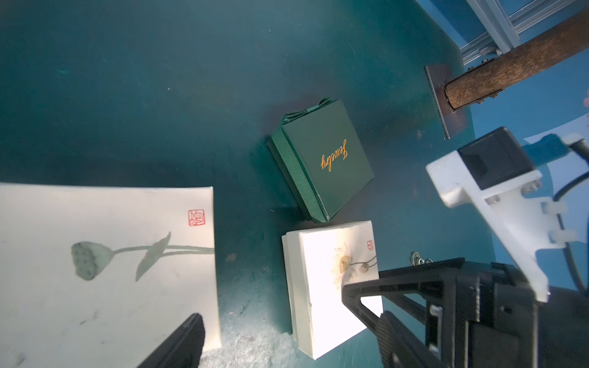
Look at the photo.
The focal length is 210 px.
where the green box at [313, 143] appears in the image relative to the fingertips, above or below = above
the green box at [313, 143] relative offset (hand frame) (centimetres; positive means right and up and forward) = [1.9, 4.6, 11.1]
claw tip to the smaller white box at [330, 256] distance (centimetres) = 7.5
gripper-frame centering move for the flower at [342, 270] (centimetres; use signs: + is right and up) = [4.2, -4.0]
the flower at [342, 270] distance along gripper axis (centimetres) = 6.2
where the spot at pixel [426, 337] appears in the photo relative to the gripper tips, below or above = below
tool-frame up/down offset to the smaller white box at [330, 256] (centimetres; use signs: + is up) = -2.6
